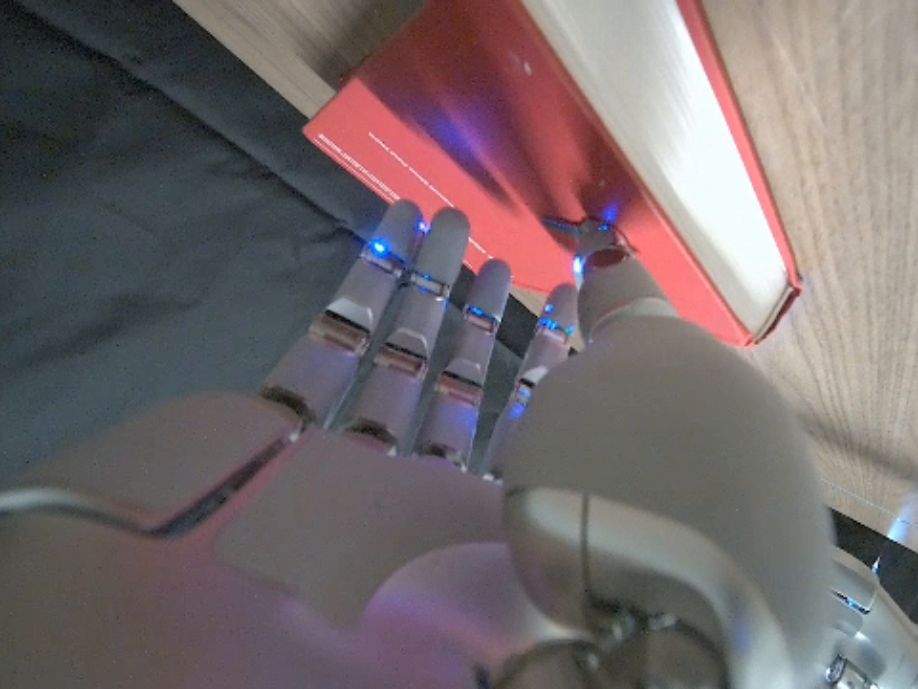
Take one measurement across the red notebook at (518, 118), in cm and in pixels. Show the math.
Real size: about 15.0 cm
Opposite edges: (351, 73), (765, 186)
Size in pixels = sqrt((765 - 351)^2 + (186 - 73)^2) = 429 px
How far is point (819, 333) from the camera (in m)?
0.21
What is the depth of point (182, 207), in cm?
35.7
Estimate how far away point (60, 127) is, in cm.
29.7
